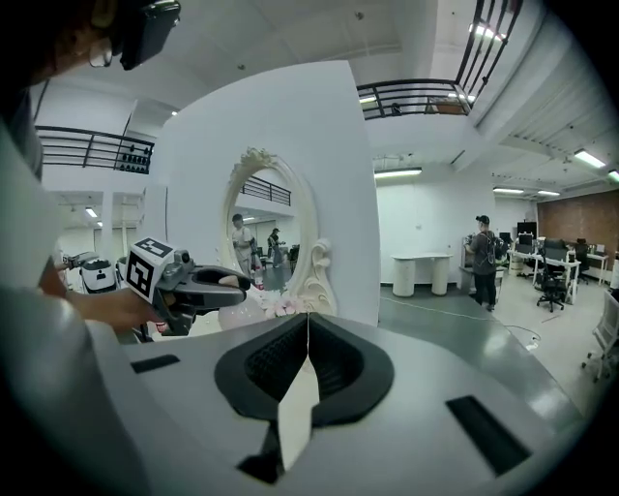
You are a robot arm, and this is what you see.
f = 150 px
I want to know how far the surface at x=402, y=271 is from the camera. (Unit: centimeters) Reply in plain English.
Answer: The depth of the surface at x=402, y=271 is 233.4 cm.
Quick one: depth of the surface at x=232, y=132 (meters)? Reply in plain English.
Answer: The estimated depth of the surface at x=232, y=132 from the camera is 0.658 m.
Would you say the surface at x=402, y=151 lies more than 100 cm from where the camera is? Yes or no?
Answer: Yes
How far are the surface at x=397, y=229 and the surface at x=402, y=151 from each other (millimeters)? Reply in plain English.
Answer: Measured point to point, the surface at x=397, y=229 and the surface at x=402, y=151 are 1493 mm apart.
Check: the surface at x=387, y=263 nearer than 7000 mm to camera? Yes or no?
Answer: Yes
